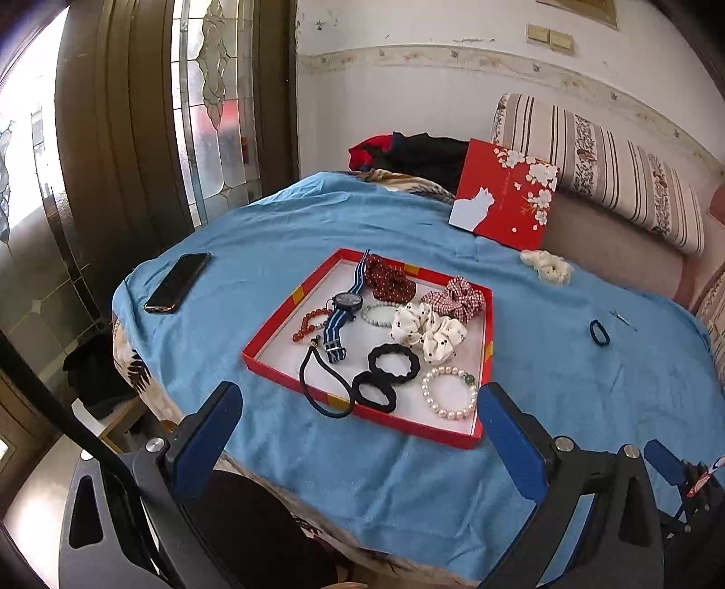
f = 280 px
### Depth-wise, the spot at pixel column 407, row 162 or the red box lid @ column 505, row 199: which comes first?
red box lid @ column 505, row 199

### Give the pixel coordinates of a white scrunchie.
column 546, row 267

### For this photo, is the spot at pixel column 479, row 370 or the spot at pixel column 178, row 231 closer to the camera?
spot at pixel column 479, row 370

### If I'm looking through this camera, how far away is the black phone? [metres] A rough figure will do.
0.42

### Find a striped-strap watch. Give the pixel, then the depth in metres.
column 346, row 303, 0.37m

